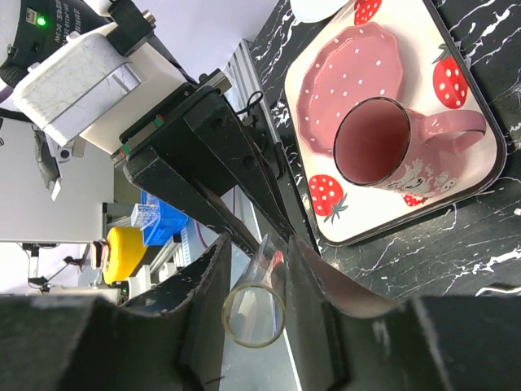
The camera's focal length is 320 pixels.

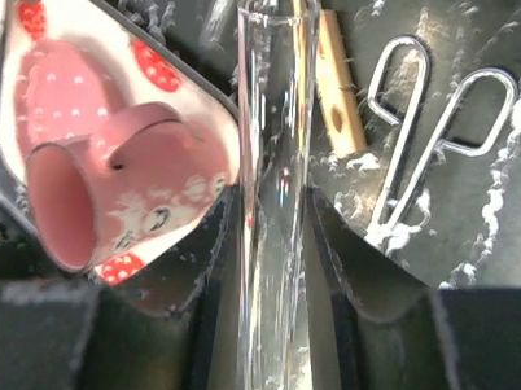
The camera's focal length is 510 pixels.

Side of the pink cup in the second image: left.
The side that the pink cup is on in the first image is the right.
